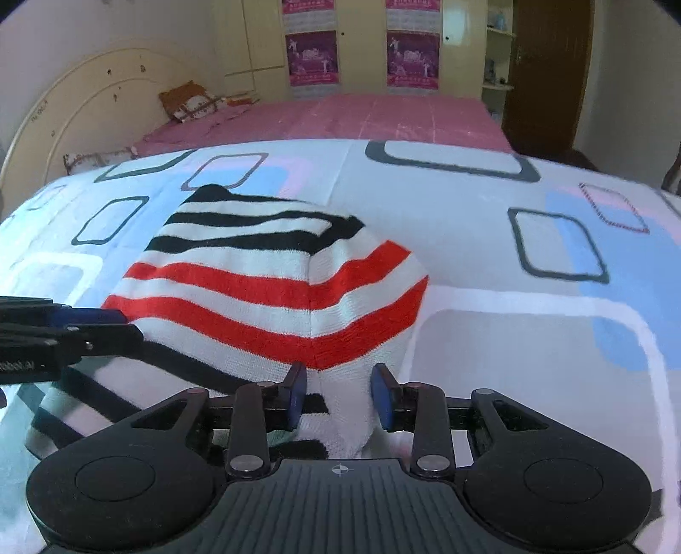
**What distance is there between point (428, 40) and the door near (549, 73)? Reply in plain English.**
It's about 1136 millimeters.

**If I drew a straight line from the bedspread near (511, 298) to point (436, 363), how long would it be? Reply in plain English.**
Around 84 millimeters.

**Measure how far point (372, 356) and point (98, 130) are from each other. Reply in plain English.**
Estimated: 1652 millimeters.

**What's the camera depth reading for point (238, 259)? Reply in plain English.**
It's about 213 millimeters away.

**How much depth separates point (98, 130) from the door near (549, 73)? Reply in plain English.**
Approximately 643 millimeters.

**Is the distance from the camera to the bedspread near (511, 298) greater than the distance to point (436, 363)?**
Yes.

